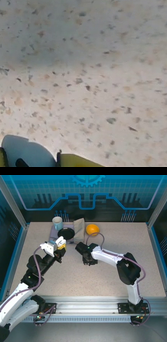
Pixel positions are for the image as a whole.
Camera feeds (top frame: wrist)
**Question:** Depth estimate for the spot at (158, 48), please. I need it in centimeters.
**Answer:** 15.1 cm.

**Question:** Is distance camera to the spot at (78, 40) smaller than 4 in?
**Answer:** no

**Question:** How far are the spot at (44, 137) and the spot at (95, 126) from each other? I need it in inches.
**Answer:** 1.0 in

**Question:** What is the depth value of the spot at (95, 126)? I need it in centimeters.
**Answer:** It's 15.4 cm away.

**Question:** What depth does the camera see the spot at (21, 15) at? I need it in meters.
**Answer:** It's about 0.133 m away.

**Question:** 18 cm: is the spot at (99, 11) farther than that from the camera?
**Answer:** no

